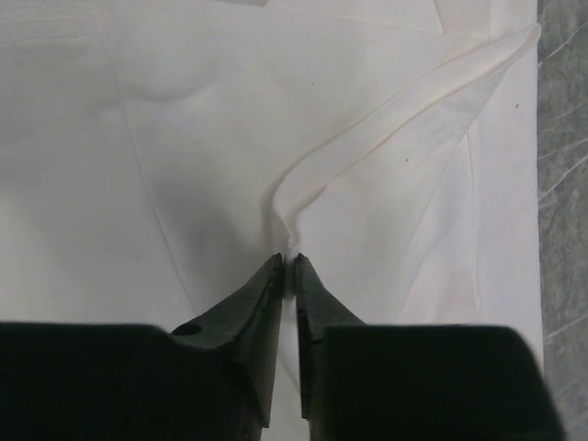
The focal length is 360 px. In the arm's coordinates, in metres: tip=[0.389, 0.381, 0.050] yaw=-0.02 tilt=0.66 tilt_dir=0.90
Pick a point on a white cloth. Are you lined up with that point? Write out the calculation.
White cloth: pixel (185, 138)
Where the gripper would land if it went straight down: (265, 238)
Offset right in the image ≈ -0.031 m
Offset up in the image ≈ 0.049 m
Image right, in the arm's axes = (cos(yaw), sin(yaw)) = (cos(-0.02), sin(-0.02)) = (1.000, -0.020)
Image up, in the arm's axes = (-sin(yaw), cos(yaw)) = (0.020, 1.000)
Move = offset right * image right + offset up * image up = -0.031 * (1.000, -0.020) + 0.049 * (0.020, 1.000) = (-0.030, 0.050) m
Goal = tip + move = (0.389, 0.381) + (-0.030, 0.050) = (0.359, 0.431) m
Distance to move = sqrt((-0.030)^2 + 0.050^2) = 0.058 m
Lined up (within 0.02 m)? 0.058 >= 0.02, so no
